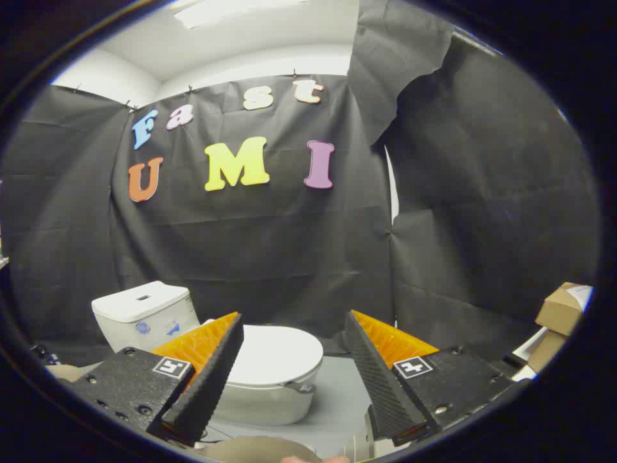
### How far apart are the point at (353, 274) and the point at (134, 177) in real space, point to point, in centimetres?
It's about 161.8 cm.

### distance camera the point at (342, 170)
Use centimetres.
Approximately 107.7 cm.

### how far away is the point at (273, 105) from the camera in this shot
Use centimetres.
The point at (273, 105) sits about 106.8 cm away.

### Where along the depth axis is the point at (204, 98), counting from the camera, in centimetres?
The depth is 102.8 cm.

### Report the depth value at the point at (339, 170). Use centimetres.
It's roughly 108.3 cm from the lens.

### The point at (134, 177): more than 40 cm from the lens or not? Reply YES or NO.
YES

